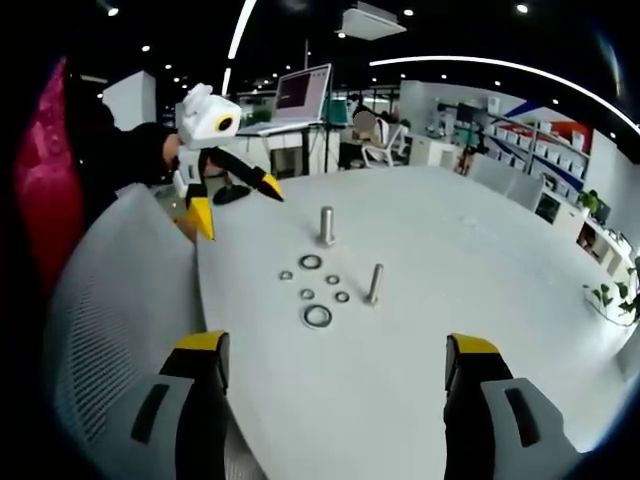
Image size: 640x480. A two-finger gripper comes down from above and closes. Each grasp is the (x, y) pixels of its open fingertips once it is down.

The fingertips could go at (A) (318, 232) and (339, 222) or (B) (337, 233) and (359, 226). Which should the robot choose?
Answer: A

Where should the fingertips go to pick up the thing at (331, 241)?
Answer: [[313, 226], [338, 227]]

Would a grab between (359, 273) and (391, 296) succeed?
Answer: Yes

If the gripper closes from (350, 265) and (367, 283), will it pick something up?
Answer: No

